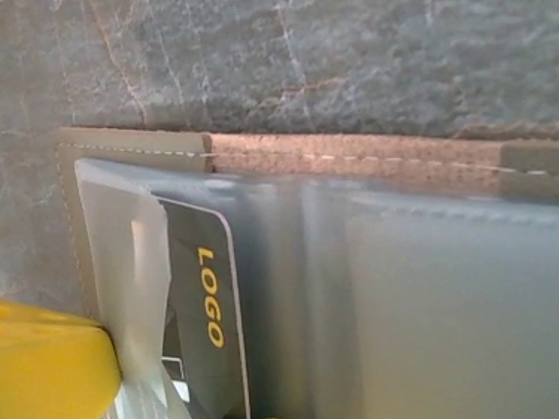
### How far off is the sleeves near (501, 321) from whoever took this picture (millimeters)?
65 mm

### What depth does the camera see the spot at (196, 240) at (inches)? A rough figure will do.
4 in

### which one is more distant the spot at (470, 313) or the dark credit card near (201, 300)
the dark credit card near (201, 300)

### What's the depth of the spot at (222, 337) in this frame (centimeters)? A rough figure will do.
9 cm

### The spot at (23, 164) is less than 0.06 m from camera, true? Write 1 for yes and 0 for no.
0

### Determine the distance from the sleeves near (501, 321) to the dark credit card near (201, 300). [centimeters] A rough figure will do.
5 cm

